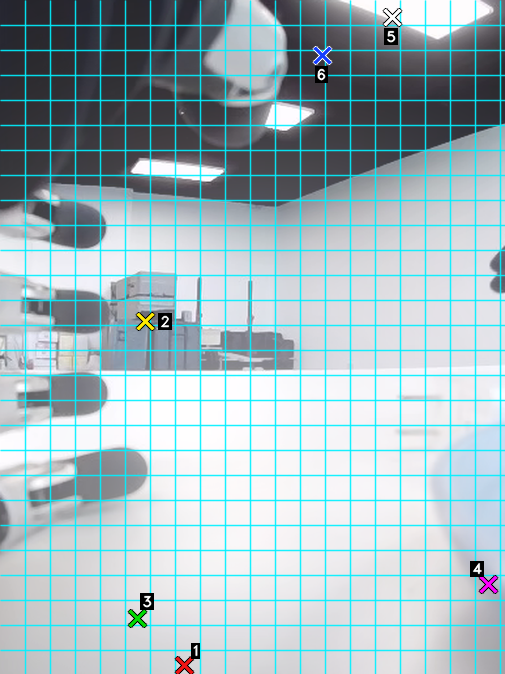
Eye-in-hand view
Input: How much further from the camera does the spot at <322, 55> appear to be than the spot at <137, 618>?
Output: 2.41 meters
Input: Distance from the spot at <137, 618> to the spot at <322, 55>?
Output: 2.85 meters
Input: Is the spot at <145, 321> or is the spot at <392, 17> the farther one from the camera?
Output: The spot at <145, 321>
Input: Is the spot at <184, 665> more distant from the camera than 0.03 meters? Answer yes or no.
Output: Yes
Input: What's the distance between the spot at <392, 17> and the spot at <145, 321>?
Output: 2.53 meters
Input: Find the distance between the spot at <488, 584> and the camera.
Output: 0.08 meters
